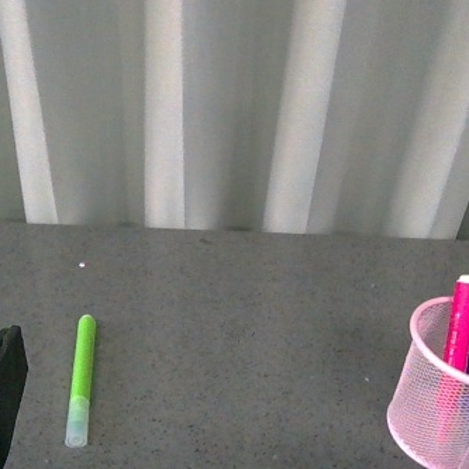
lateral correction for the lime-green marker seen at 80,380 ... 10 cm left
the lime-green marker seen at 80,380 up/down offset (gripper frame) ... 26 cm down
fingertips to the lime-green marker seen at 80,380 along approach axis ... 25 cm
